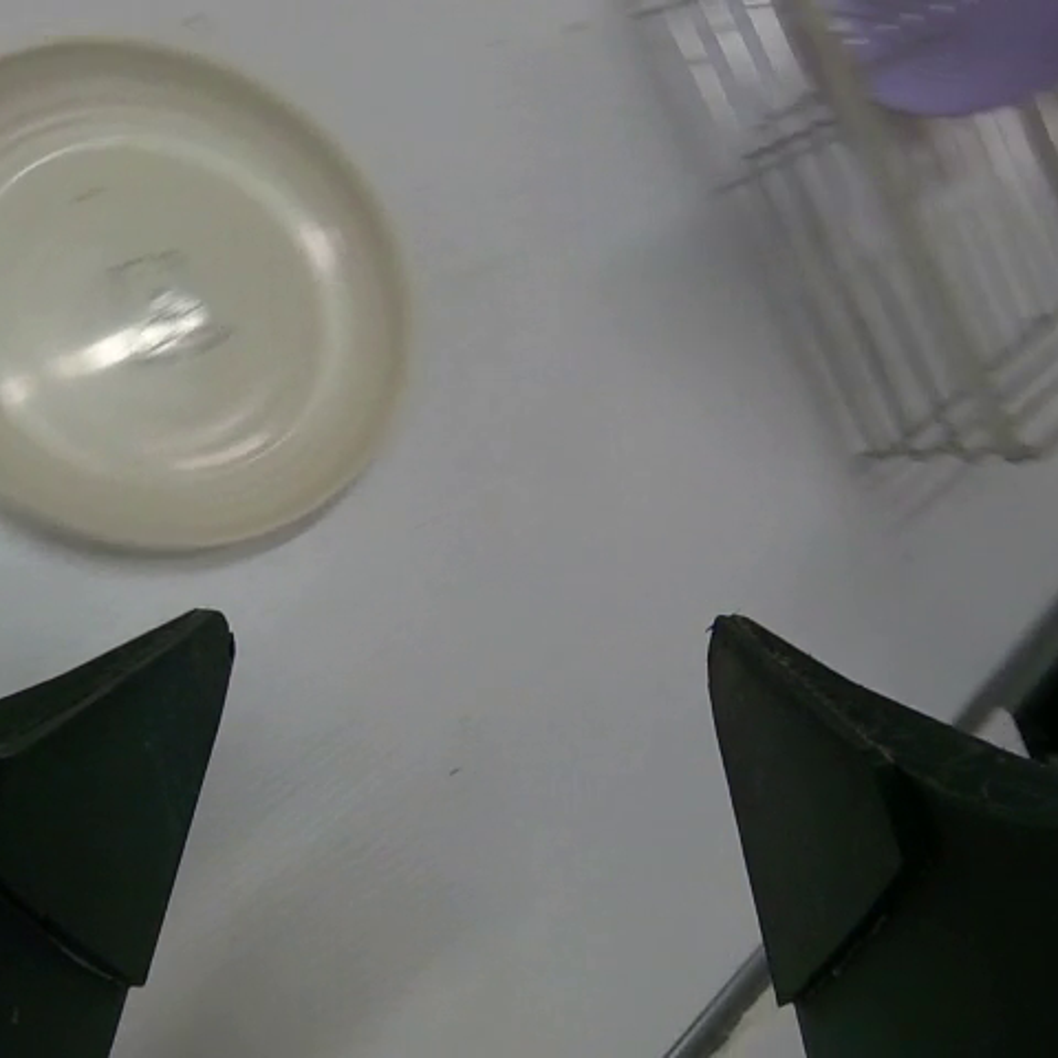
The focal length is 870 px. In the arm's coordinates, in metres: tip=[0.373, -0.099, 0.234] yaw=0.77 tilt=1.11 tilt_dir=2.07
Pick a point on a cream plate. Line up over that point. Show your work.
Cream plate: at (131, 276)
Going straight down, the gripper lands at: (215, 652)
Offset right in the picture: about -0.042 m
Offset up in the picture: about 0.148 m
Picture right, in the arm's axes = (cos(yaw), sin(yaw)) = (cos(0.77), sin(0.77)) = (0.718, 0.696)
Picture up, in the arm's axes = (-sin(yaw), cos(yaw)) = (-0.696, 0.718)
Move = offset right * picture right + offset up * picture up = -0.042 * (0.718, 0.696) + 0.148 * (-0.696, 0.718) = (-0.133, 0.077) m
New position = tip + move = (0.373, -0.099) + (-0.133, 0.077) = (0.240, -0.022) m
Length of the move = sqrt((-0.133)^2 + 0.077^2) = 0.154 m
Already lined up (within 0.02 m)? 0.154 >= 0.02, so no
